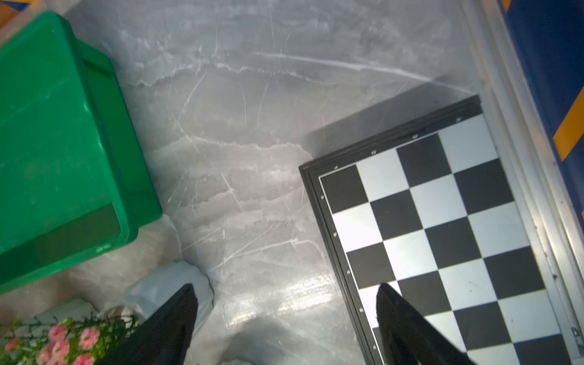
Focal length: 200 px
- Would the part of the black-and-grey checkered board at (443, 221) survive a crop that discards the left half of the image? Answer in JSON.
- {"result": "yes"}
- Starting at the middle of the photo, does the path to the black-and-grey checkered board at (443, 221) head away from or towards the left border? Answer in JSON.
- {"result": "away from"}
